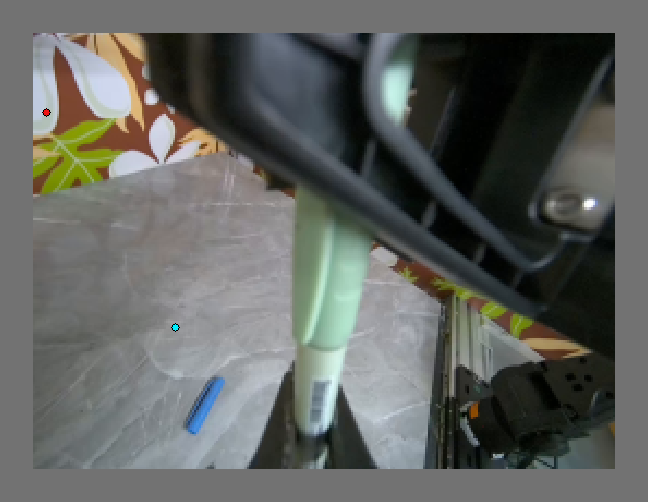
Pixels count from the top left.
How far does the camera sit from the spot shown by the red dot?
337 millimetres
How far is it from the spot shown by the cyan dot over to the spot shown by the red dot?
359 millimetres
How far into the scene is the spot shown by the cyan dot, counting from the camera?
330 millimetres
